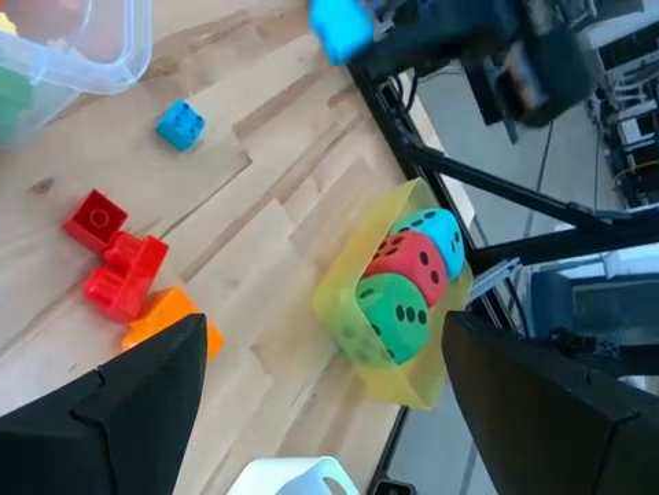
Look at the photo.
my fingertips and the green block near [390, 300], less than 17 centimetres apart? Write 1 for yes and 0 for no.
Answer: 0
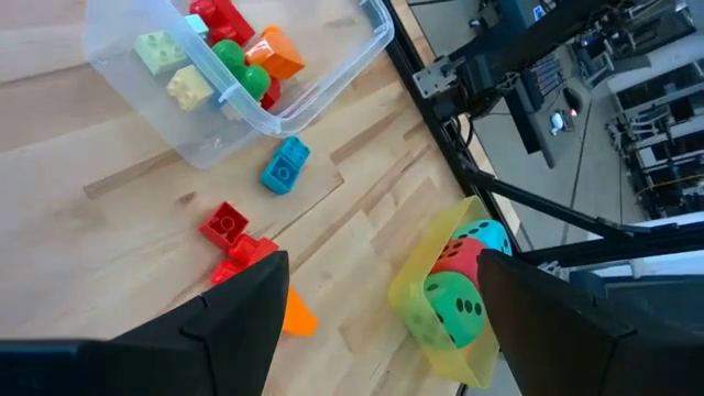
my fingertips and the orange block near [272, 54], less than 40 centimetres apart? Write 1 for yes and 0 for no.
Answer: 1
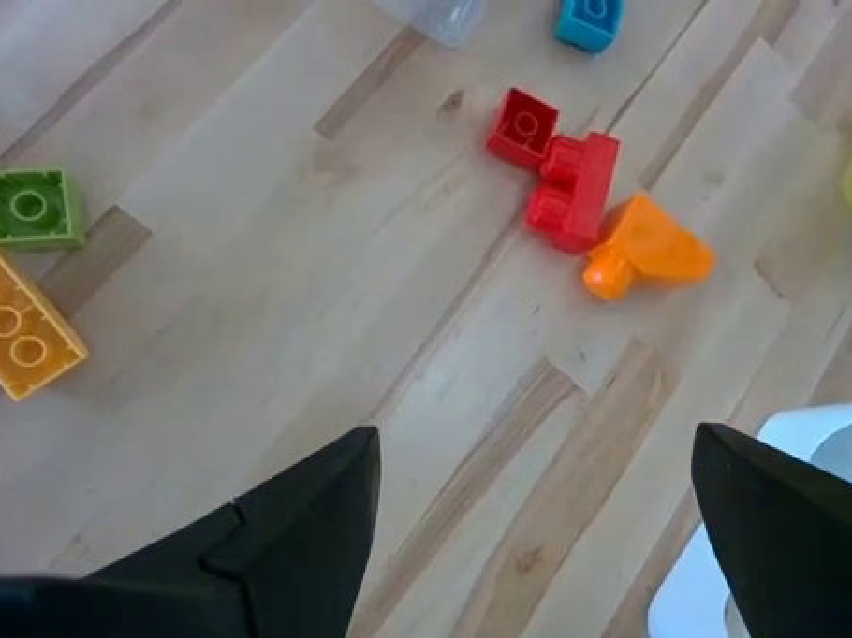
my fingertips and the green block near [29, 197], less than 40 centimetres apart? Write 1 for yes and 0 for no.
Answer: 1
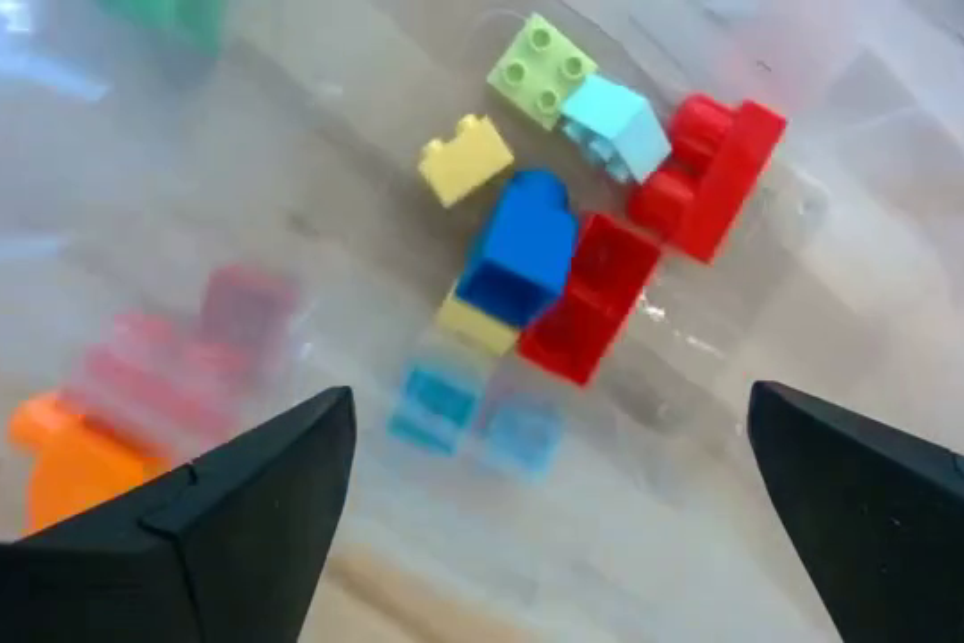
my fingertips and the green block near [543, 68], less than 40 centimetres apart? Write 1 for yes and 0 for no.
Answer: 1
